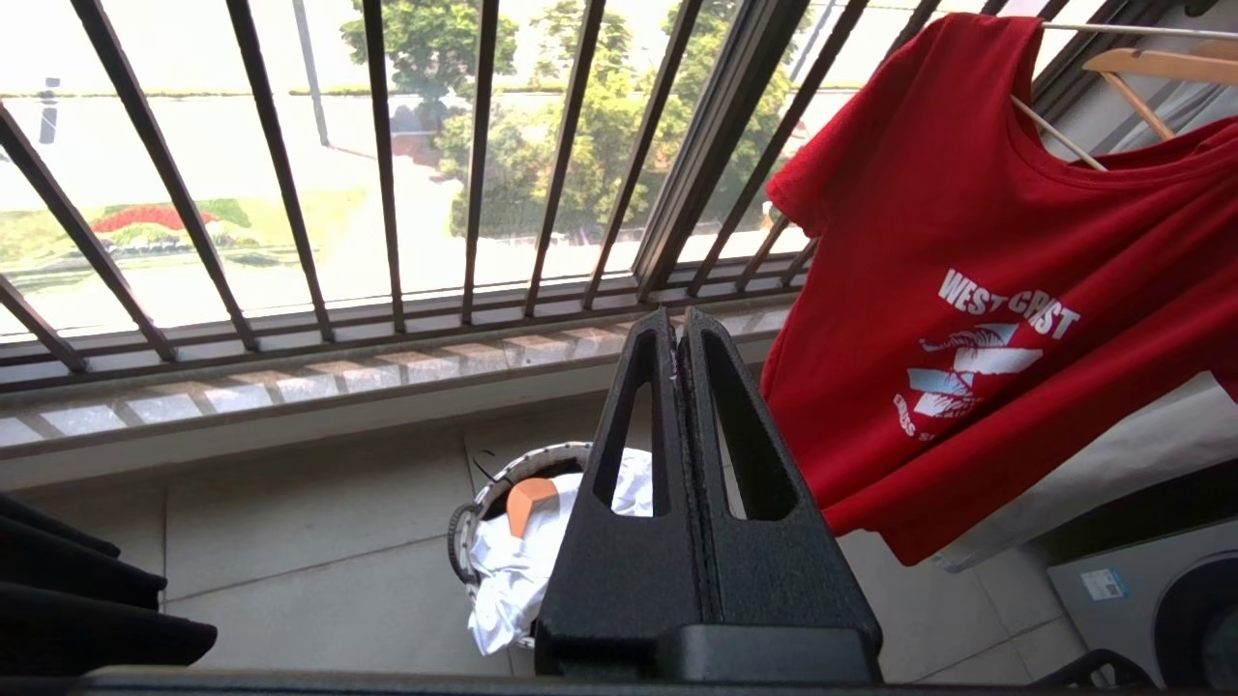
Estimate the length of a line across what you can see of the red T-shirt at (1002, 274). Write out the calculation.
Physical size ≈ 36.7 cm
Edges: (872, 79), (1105, 429)
Size in pixels = sqrt((1105 - 872)^2 + (429 - 79)^2) = 420 px
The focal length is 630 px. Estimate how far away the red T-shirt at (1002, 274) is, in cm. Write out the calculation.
Depth = focal length * physical size / size in pixels = 630 * 36.7 / 420 = 55.0 cm
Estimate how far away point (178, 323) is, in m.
1.05
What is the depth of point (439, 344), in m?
1.22
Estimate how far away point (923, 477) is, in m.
0.64
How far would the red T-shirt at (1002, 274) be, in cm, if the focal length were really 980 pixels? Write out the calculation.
Depth = focal length * physical size / size in pixels = 980 * 36.7 / 420 = 85.6 cm
